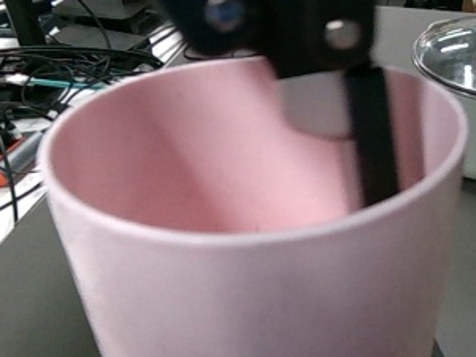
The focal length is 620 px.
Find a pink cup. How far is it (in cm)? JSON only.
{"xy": [264, 311], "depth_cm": 7.6}
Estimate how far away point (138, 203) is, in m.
0.126
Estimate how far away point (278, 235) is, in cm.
7.3
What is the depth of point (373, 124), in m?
0.112
